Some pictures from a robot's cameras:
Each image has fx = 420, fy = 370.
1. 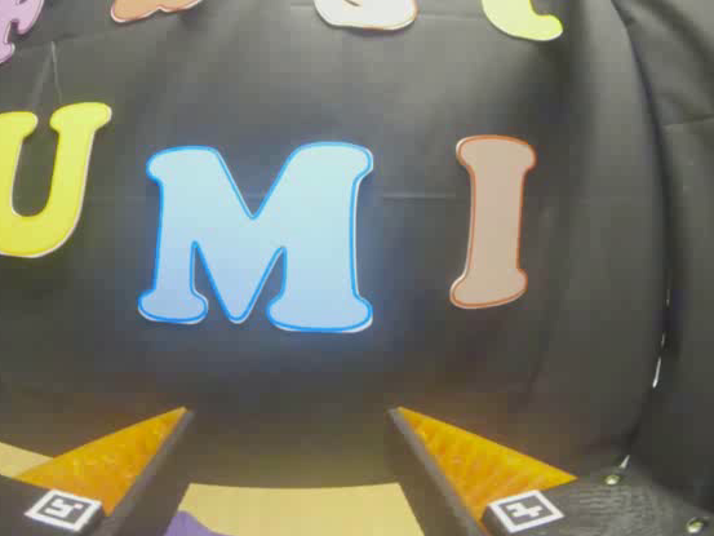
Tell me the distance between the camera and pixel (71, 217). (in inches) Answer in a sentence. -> In camera coordinates, pixel (71, 217) has a depth of 21.7 inches.
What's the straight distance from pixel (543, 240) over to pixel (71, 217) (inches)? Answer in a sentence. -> The real-world distance between pixel (543, 240) and pixel (71, 217) is approximately 31.4 inches.
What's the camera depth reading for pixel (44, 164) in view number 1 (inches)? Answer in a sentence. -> Relative to the camera, pixel (44, 164) in view number 1 sits at a depth of 21.7 inches.
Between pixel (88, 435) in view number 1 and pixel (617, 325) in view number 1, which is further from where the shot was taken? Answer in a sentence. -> As for pixel (617, 325) in view number 1 and pixel (88, 435) in view number 1, the farther away is pixel (617, 325) in view number 1.
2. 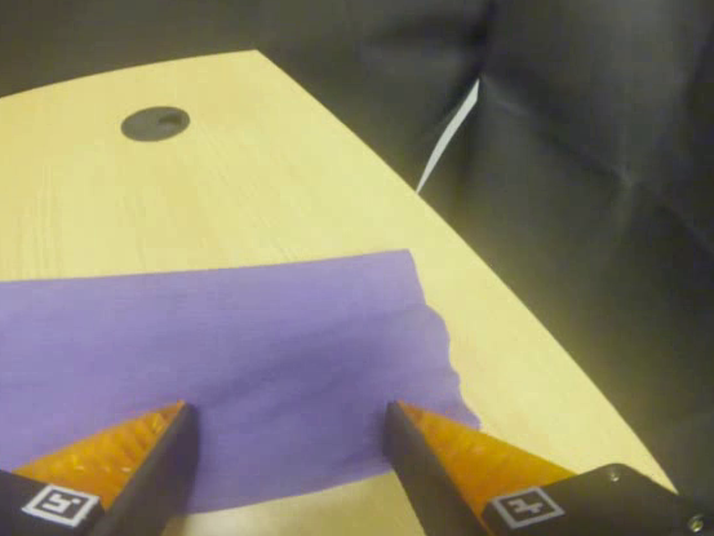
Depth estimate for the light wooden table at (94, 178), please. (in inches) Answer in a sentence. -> Looking through the camera, the light wooden table at (94, 178) is about 8.4 inches away.
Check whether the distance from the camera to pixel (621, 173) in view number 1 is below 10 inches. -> no
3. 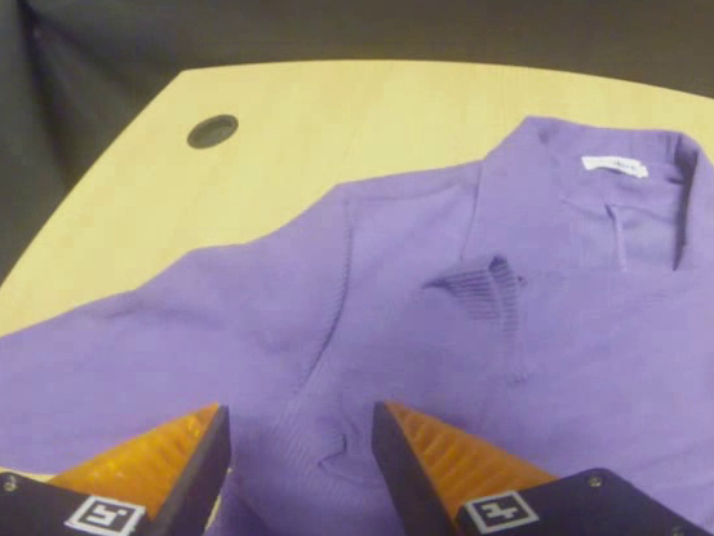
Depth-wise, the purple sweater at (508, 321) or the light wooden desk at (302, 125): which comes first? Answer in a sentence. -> Of the purple sweater at (508, 321) and the light wooden desk at (302, 125), the shallower in depth is the purple sweater.
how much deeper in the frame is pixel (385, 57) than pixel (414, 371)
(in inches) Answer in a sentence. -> The front-to-back separation from pixel (414, 371) back to pixel (385, 57) is 8.5 inches.
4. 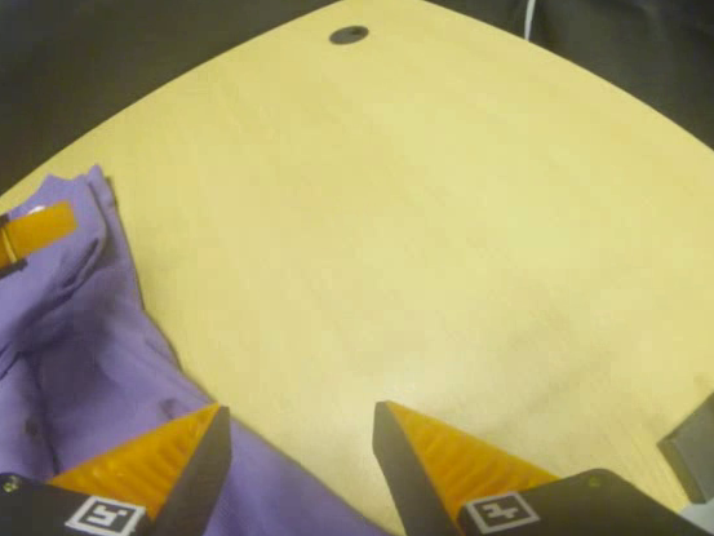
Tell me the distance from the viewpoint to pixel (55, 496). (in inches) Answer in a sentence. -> The distance from the camera to pixel (55, 496) is 2.4 inches.
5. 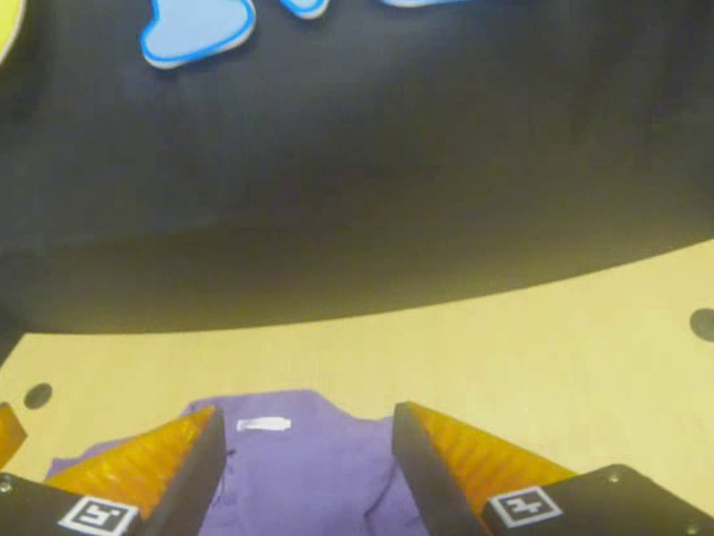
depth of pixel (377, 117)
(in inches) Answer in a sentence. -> Pixel (377, 117) sits 13.0 inches from the camera.
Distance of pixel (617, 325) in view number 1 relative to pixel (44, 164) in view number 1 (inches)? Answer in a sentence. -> The straight-line distance between pixel (44, 164) in view number 1 and pixel (617, 325) in view number 1 is 44.5 inches.
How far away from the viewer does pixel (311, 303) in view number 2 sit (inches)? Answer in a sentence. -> The depth of pixel (311, 303) in view number 2 is 7.2 inches.
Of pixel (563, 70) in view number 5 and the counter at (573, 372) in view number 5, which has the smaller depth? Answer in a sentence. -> Between pixel (563, 70) in view number 5 and the counter at (573, 372) in view number 5, the one more in the foreground is pixel (563, 70) in view number 5.
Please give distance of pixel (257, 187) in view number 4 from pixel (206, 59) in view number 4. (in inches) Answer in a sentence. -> The Euclidean distance from pixel (257, 187) in view number 4 to pixel (206, 59) in view number 4 measures 14.3 inches.
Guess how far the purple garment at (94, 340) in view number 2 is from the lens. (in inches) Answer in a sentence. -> The z-distance from the camera to the purple garment at (94, 340) in view number 2 is 5.8 inches.
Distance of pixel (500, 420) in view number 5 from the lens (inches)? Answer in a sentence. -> From the lens, pixel (500, 420) in view number 5 is about 13.6 inches away.
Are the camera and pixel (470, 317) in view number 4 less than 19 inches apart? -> yes
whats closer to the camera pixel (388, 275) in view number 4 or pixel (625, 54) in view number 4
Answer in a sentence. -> Between pixel (388, 275) in view number 4 and pixel (625, 54) in view number 4, the one closer to the camera is pixel (388, 275) in view number 4.
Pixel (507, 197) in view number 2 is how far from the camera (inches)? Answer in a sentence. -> The range from the camera to pixel (507, 197) in view number 2 is 18.6 inches.
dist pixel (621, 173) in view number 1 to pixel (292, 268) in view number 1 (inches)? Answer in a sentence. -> The distance of pixel (621, 173) in view number 1 from pixel (292, 268) in view number 1 is about 26.5 inches.
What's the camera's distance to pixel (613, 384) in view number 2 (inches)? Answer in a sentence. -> The range from the camera to pixel (613, 384) in view number 2 is 18.3 inches.
